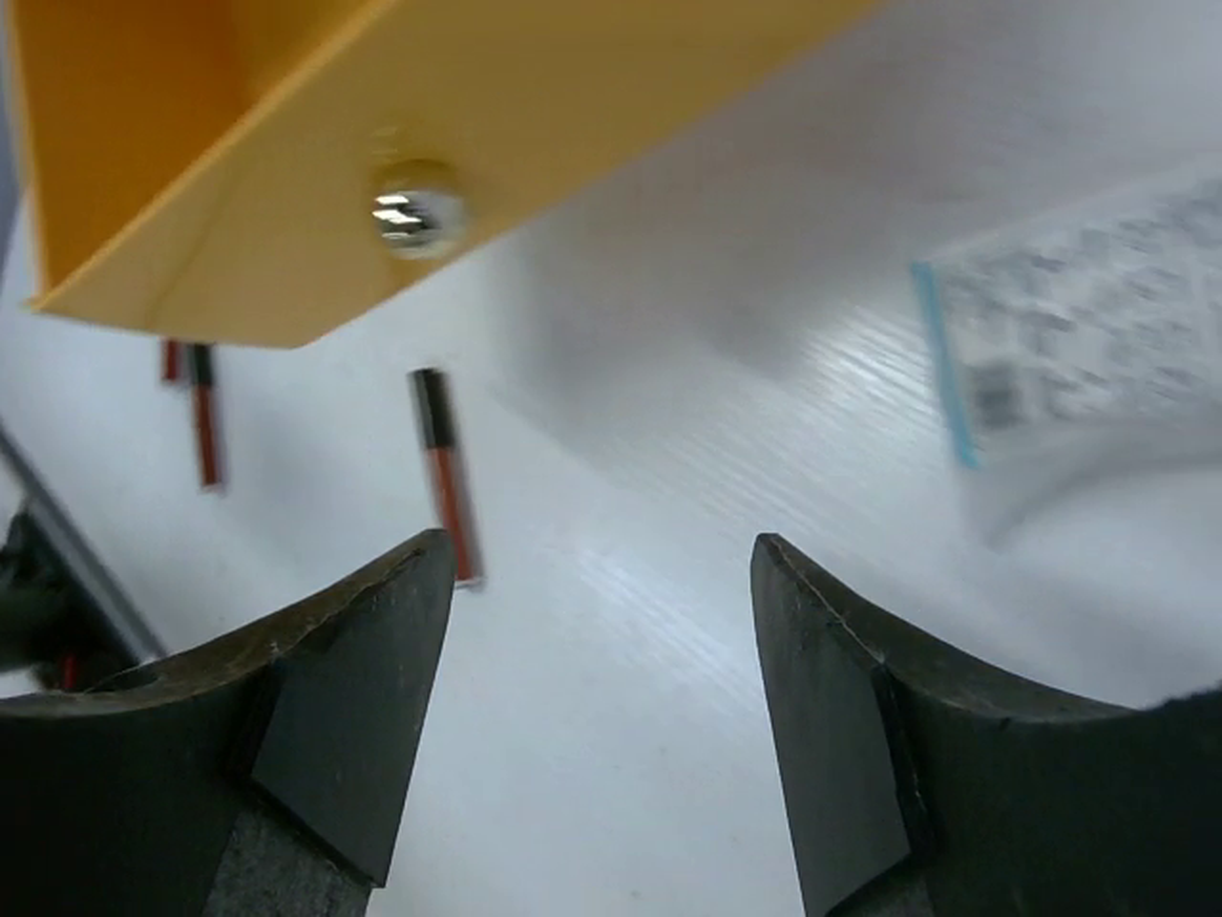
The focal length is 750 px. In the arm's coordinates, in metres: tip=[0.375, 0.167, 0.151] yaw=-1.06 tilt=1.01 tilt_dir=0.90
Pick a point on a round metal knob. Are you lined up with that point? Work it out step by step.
Round metal knob: pixel (422, 220)
Where the gripper would land if lowered vertically: (810, 520)
Offset right in the picture ≈ -0.044 m
Offset up in the picture ≈ 0.073 m
Picture right, in the arm's axes = (cos(yaw), sin(yaw)) = (cos(-1.06), sin(-1.06)) = (0.489, -0.872)
Picture up, in the arm's axes = (-sin(yaw), cos(yaw)) = (0.872, 0.489)
Move = offset right × picture right + offset up × picture up = -0.044 × (0.489, -0.872) + 0.073 × (0.872, 0.489) = (0.042, 0.074) m
New position = tip + move = (0.375, 0.167) + (0.042, 0.074) = (0.417, 0.241) m
Length of the move = √(0.042² + 0.074²) = 0.085 m
Lined up (within 0.02 m)? 0.085 ≥ 0.02, so no
